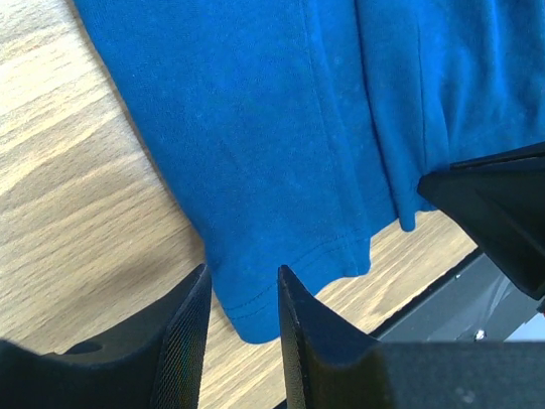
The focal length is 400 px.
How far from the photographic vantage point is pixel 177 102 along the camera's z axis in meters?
0.142

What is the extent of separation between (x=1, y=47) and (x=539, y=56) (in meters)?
0.255

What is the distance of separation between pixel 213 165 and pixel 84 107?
5.0cm

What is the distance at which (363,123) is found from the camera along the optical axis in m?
0.193

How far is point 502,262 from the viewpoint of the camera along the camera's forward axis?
0.634ft

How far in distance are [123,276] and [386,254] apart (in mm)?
155

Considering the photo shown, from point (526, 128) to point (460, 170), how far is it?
7.1 centimetres

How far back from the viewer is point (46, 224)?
13.6 centimetres

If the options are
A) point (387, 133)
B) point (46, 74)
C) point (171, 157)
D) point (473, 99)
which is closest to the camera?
point (46, 74)

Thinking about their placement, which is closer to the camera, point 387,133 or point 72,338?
point 72,338

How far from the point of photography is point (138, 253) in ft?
0.516

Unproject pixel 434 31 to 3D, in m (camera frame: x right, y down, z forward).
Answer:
(0.078, -0.083, 0.194)

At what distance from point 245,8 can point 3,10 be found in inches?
3.02

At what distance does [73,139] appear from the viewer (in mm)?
132

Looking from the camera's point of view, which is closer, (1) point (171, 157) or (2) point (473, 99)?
(1) point (171, 157)

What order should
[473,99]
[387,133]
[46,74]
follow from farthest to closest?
1. [473,99]
2. [387,133]
3. [46,74]

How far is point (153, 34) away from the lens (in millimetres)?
132

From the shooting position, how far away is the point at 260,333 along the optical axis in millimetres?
188

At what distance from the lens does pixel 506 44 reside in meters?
0.220

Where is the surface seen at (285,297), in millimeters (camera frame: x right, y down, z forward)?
(4, 26, 108)

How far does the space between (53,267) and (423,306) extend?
0.242 m

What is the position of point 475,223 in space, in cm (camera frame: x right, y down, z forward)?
(10.4, 1.0, 20.4)

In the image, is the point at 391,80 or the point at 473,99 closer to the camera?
the point at 391,80
